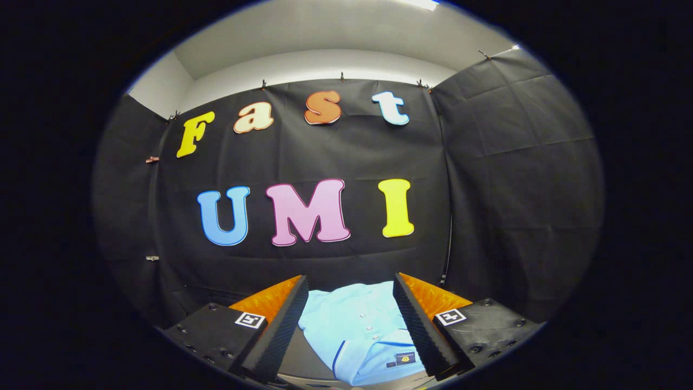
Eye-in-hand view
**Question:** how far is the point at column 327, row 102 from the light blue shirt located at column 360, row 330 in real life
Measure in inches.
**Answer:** Best guess: 43.1 in.

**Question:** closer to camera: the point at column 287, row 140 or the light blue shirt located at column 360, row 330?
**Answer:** The closer one is the light blue shirt located at column 360, row 330.

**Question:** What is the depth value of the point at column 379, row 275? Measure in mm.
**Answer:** It's about 761 mm away.

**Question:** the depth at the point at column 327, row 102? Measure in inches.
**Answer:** It's about 32.9 in away.

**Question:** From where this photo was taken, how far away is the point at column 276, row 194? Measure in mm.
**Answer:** Approximately 744 mm.

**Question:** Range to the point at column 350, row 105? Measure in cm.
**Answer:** Around 84.5 cm.

